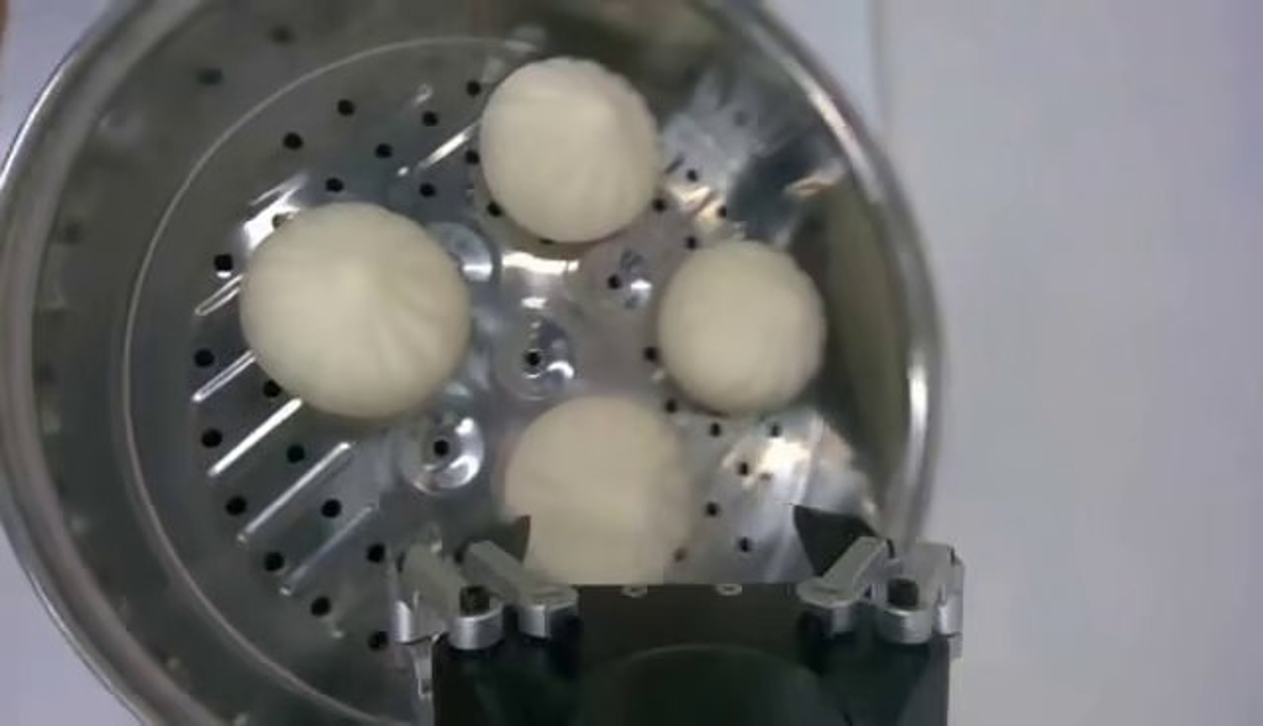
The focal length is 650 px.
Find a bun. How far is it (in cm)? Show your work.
Location: (573, 148)
Edge pixels: (551, 58), (587, 240)
Size in pixels = sqrt((587 - 551)**2 + (240 - 58)**2) = 186 px
Actual size ~ 7.2 cm
Depth = focal length * actual size / size in pixels = 650 * 7.2 / 186 = 25.2 cm
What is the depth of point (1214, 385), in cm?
34.9
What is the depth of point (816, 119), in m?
0.28
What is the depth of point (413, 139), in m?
0.27
